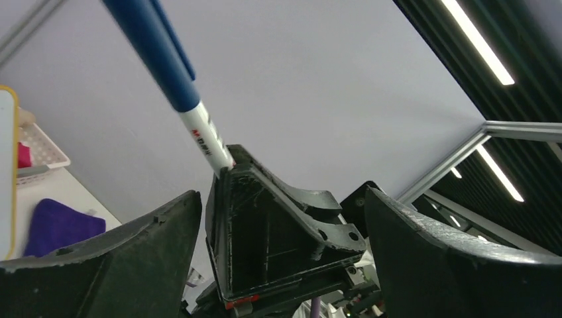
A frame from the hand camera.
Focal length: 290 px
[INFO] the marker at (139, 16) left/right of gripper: left
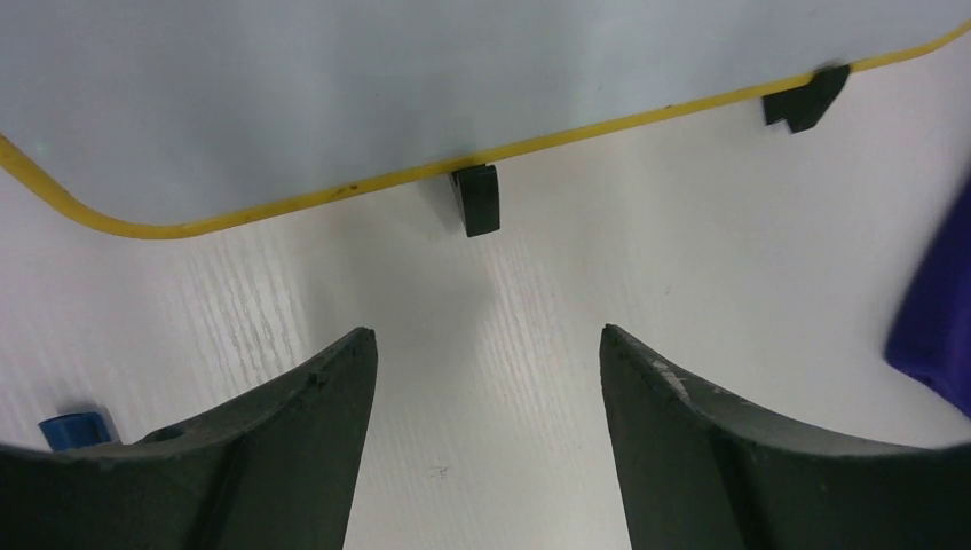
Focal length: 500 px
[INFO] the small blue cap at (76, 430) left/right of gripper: left
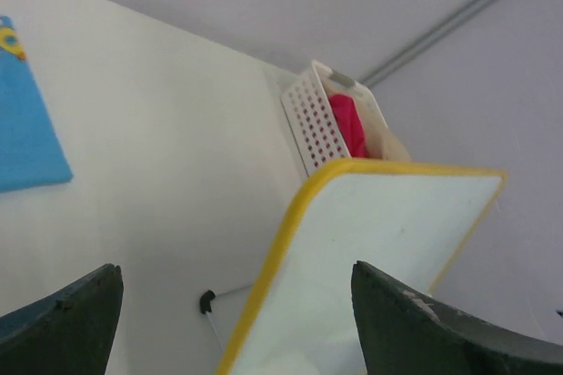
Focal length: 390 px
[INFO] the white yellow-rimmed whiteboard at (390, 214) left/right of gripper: right
